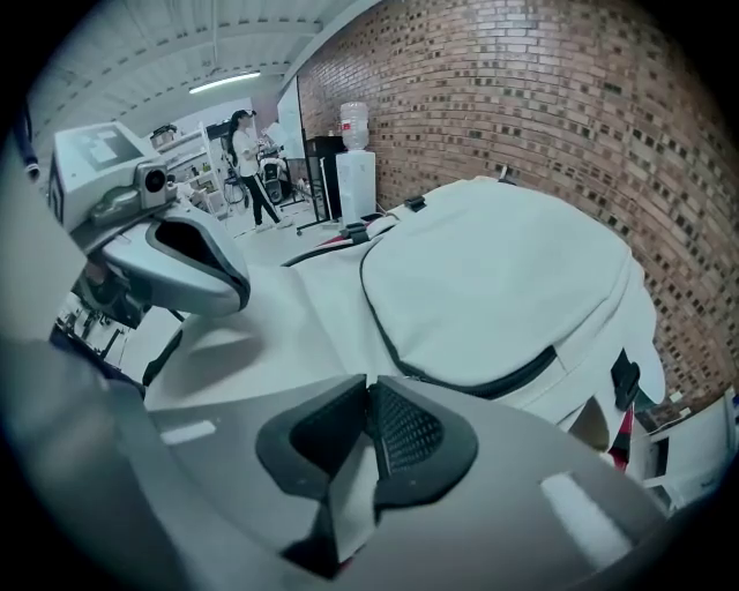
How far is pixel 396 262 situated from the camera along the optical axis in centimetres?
19.8

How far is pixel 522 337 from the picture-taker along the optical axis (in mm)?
101

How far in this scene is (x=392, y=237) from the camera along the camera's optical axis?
235 millimetres

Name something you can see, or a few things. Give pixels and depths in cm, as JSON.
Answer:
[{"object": "zip", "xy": [497, 384], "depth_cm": 9.2}, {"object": "bag", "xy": [491, 289], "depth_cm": 13.4}]

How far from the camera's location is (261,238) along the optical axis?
2.010 meters

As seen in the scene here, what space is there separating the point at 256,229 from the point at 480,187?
2722 mm

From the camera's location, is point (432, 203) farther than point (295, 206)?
No

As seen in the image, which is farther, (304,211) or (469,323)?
(304,211)

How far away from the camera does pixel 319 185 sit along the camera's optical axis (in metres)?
1.694

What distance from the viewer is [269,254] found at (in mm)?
1753

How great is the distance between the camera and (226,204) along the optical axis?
262.2 centimetres

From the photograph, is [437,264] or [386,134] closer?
[437,264]

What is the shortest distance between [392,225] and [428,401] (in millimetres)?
256

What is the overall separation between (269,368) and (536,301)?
232 millimetres

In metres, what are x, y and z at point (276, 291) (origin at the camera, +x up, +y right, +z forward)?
(-0.002, -0.117, 0.192)

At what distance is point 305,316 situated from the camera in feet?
0.582

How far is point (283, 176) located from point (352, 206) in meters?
1.953

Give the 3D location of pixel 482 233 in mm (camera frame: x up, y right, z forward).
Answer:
(64, 122, 175)
